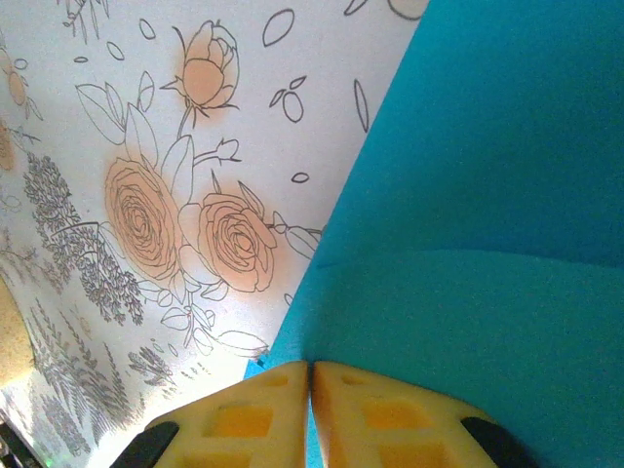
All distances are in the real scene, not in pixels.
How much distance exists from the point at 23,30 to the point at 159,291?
0.095 m

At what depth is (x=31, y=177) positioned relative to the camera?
0.158 m

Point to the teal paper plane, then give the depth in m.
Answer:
[478,195], 0.057 m

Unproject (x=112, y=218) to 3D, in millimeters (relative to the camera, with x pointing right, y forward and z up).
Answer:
(-68, 127, 5)

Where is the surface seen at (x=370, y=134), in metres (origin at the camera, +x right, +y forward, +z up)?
(0.009, 0.064, 0.017)

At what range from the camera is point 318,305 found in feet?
0.272

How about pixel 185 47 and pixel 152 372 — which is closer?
pixel 185 47

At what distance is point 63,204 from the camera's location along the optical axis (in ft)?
0.482

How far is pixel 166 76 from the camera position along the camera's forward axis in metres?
0.090

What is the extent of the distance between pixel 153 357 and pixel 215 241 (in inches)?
2.85

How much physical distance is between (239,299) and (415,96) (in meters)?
0.067

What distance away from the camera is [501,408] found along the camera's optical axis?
6.3cm

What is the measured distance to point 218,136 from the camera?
0.281 feet

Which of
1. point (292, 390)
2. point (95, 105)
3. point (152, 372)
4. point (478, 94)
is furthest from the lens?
point (152, 372)

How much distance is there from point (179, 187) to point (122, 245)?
0.045 metres

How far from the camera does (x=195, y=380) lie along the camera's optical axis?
5.09 inches

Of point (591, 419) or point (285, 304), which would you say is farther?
point (285, 304)

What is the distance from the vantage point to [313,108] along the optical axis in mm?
69
